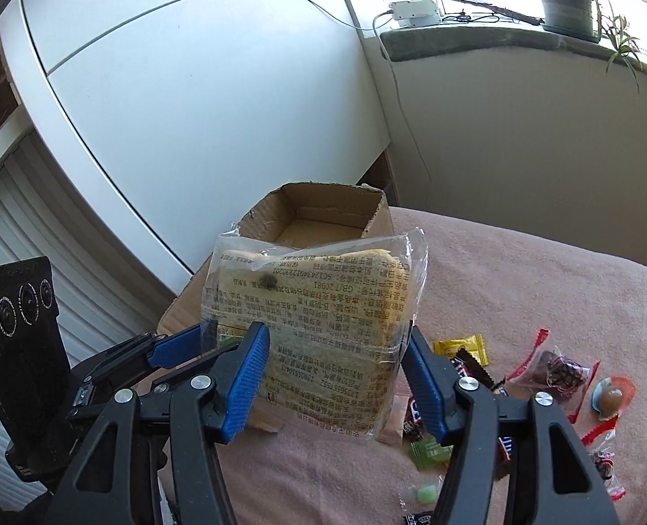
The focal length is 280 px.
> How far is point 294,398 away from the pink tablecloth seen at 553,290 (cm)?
25.0
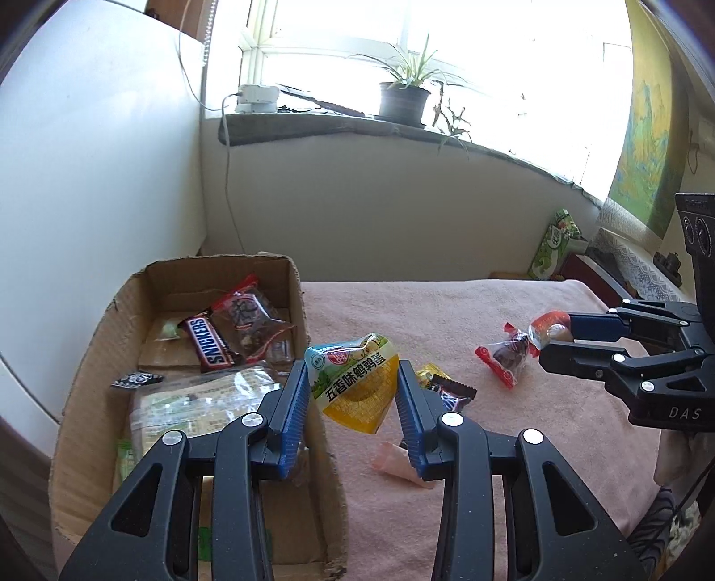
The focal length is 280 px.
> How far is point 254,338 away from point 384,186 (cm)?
58.1
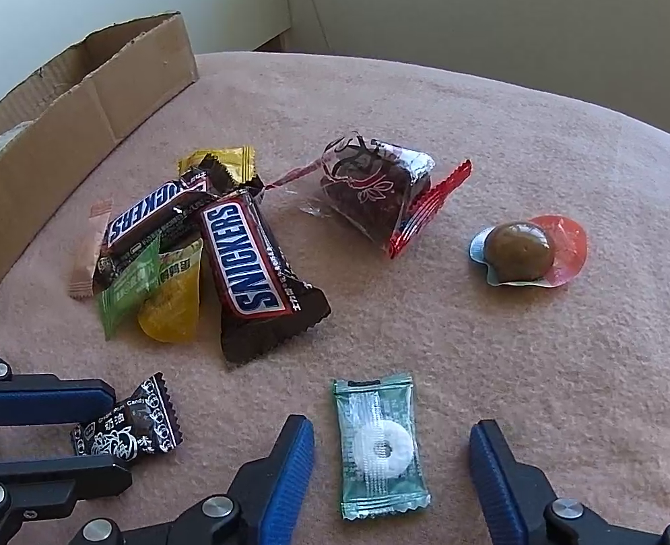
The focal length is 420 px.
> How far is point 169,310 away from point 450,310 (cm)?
10.5
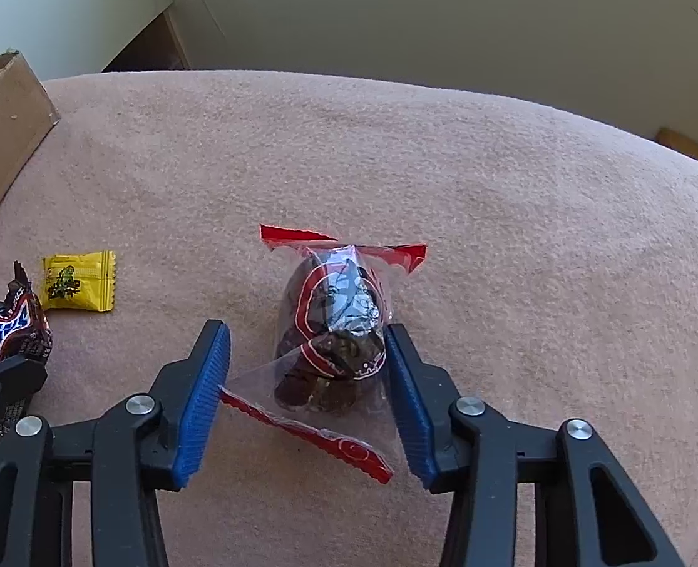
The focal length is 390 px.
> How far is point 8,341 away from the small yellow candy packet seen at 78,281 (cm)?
4.4
